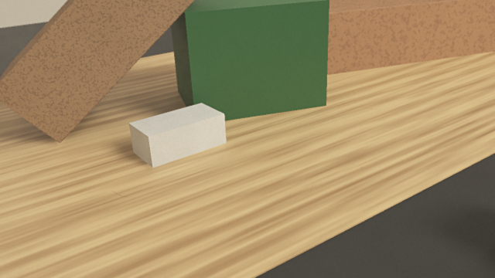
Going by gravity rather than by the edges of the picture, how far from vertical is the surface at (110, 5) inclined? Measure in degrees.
0
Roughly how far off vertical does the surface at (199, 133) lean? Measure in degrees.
0
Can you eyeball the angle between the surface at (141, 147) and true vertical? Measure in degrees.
0
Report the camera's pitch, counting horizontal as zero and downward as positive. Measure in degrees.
24
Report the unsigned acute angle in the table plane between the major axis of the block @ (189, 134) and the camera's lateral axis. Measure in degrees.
37
